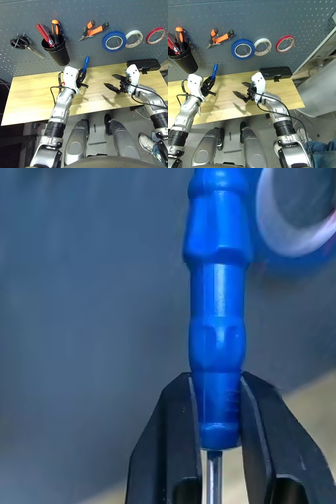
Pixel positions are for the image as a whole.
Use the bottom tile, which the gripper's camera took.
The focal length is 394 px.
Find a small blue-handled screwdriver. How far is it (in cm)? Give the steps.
Position in the image: (218, 285)
Edges: (190, 347), (245, 347)
Size in the image = 245 − 190 = 55 px
Physical size ≈ 1.7 cm
Depth = focal length × physical size / size in the image = 394 × 1.7 / 55 = 12.2 cm
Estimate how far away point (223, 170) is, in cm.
11.4
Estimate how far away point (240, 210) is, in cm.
11.8
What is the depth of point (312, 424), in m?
0.407
